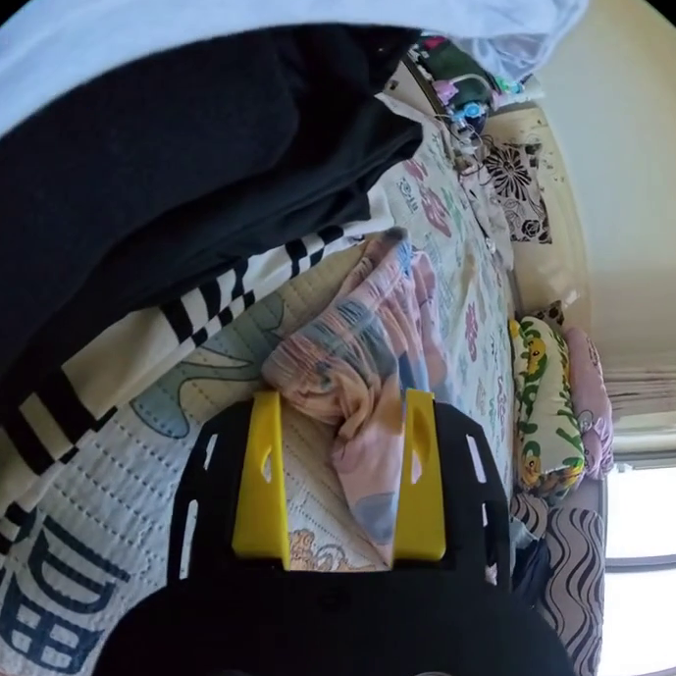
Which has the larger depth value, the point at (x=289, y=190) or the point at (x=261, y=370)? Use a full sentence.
Comparing the point at (x=261, y=370) and the point at (x=289, y=190), the more distant object is the point at (x=261, y=370).
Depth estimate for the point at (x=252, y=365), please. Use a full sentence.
The point at (x=252, y=365) has a depth from the camera of 16.4 cm.
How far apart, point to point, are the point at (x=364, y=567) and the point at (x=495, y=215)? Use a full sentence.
Going straight from the point at (x=364, y=567) to the point at (x=495, y=215) covers 150.0 cm.
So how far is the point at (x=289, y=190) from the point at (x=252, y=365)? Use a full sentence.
The segment joining the point at (x=289, y=190) and the point at (x=252, y=365) has a length of 11.0 cm.
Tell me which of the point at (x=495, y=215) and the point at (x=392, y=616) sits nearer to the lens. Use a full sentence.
Comparing how far the point at (x=495, y=215) and the point at (x=392, y=616) are from the camera, the nearer is the point at (x=392, y=616).
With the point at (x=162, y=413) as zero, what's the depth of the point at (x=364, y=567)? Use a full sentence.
The difference in camera distance, the point at (x=364, y=567) minus the point at (x=162, y=413), is 7.7 cm.
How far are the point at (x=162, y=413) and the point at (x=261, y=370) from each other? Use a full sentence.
From the point at (x=162, y=413) to the point at (x=261, y=370) it is 6.4 cm.
